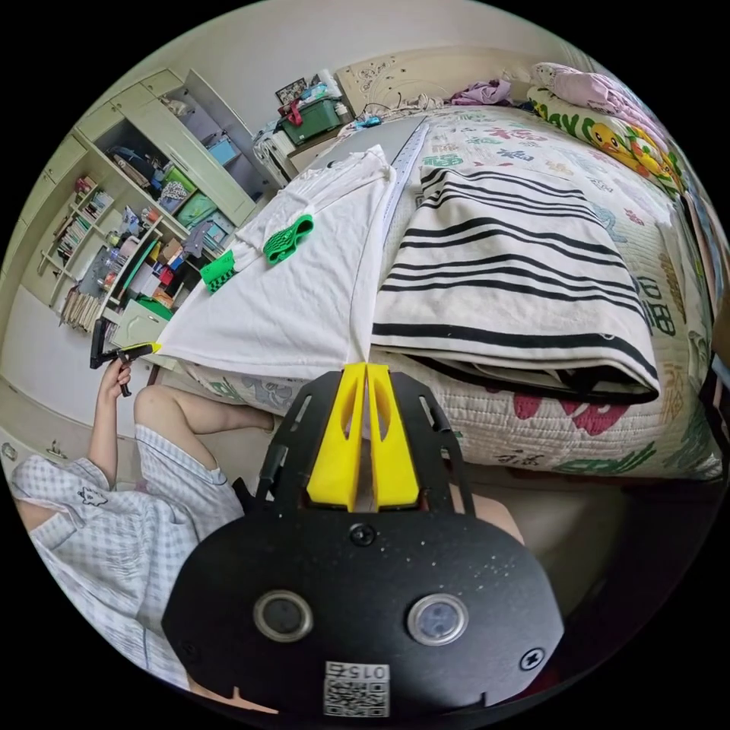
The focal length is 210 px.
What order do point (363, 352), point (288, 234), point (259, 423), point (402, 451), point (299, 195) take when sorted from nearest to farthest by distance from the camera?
point (402, 451) → point (363, 352) → point (288, 234) → point (299, 195) → point (259, 423)

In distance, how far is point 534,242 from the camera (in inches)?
5.84

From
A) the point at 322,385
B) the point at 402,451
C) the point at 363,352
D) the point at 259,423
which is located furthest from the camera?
the point at 259,423

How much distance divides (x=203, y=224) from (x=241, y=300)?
5.217ft

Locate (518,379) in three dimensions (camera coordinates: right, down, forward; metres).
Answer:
(0.117, 0.007, 0.142)

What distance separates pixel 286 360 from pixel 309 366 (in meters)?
0.037

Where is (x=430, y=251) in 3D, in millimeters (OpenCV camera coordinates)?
(68, -128, 207)

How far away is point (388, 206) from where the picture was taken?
27.7 centimetres

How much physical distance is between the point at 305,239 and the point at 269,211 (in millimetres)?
374

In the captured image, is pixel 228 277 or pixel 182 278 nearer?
pixel 228 277

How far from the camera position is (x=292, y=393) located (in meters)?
0.296

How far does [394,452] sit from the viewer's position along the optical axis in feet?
0.234

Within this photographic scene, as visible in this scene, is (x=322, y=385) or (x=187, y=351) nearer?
(x=322, y=385)

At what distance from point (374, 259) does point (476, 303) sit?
0.440 ft

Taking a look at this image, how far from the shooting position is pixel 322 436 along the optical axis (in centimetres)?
7.7

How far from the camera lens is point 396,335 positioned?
0.179 meters

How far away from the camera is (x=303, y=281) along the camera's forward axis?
0.255m

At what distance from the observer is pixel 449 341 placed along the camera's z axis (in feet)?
0.496

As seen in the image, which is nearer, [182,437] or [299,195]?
[182,437]

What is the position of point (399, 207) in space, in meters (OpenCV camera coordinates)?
(0.050, -0.251, 0.276)

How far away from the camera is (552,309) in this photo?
0.418 feet

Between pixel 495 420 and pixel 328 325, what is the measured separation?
0.187 meters

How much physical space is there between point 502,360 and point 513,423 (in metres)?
0.069
